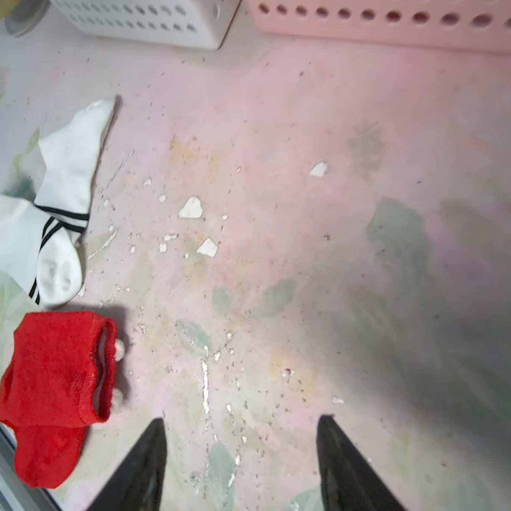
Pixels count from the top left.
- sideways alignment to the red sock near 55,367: Left: 15cm
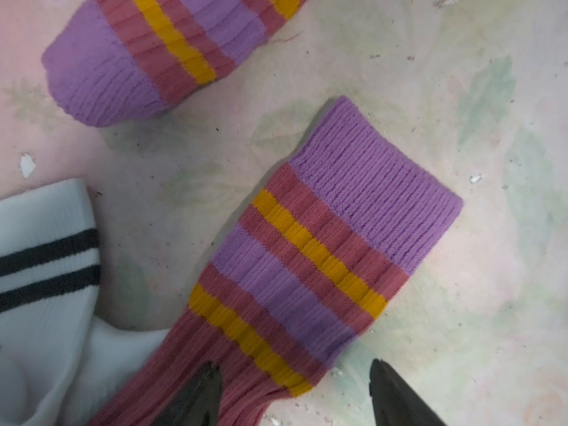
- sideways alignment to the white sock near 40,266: Left: 13cm
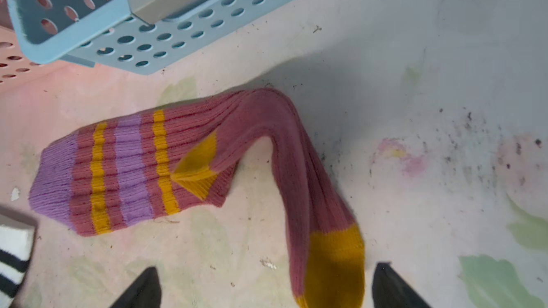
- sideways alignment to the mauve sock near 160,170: Left: 7cm
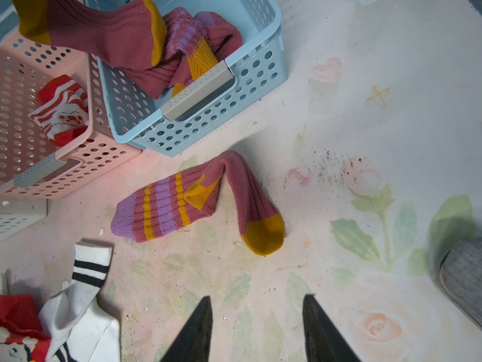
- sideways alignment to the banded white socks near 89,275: Left: 25cm
